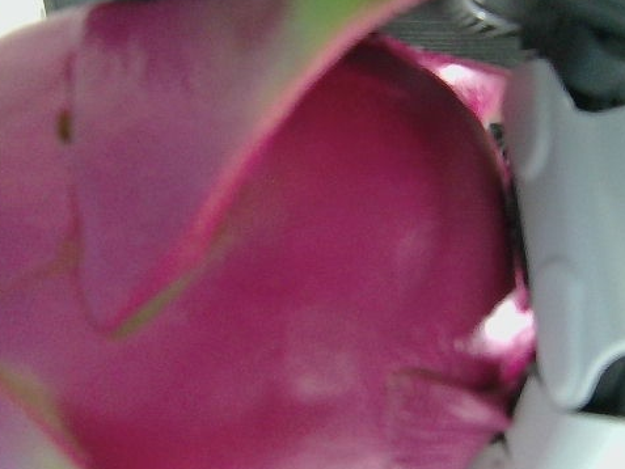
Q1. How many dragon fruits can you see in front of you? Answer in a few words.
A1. One dragon fruit

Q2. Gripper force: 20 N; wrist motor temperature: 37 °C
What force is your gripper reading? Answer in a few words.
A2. 20 N

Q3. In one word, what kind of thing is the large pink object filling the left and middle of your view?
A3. Fruit

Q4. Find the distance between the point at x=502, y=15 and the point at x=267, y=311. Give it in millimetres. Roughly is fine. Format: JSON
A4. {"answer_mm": 59}

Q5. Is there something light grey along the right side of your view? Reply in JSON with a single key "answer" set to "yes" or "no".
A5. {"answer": "yes"}

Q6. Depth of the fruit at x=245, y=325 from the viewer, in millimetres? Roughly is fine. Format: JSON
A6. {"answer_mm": 94}

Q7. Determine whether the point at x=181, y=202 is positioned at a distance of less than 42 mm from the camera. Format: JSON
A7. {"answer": false}

